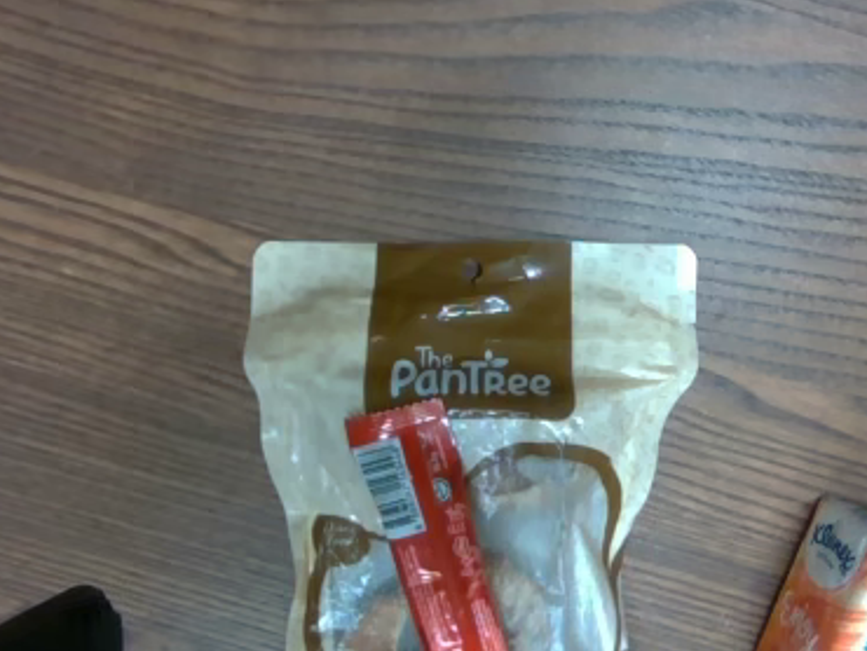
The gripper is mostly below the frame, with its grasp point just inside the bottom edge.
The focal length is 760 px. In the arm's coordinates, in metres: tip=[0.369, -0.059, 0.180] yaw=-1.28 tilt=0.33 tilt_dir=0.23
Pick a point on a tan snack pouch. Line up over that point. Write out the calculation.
Tan snack pouch: pixel (537, 333)
Going straight down, the gripper lands at: (499, 401)
Error right in the image ≈ 0.014 m
Error up in the image ≈ 0.021 m
Image right, in the arm's axes = (cos(yaw), sin(yaw)) = (cos(-1.28), sin(-1.28)) = (0.287, -0.958)
Image up, in the arm's axes = (-sin(yaw), cos(yaw)) = (0.958, 0.287)
Move = error right · image right + error up · image up = 0.014 · (0.287, -0.958) + 0.021 · (0.958, 0.287) = (0.024, -0.007) m
New position = tip + move = (0.369, -0.059) + (0.024, -0.007) = (0.393, -0.066) m
Distance to move = √(0.024² + (-0.007)²) = 0.025 m
Lined up already (within 0.02 m)? 0.025 ≥ 0.02, so no
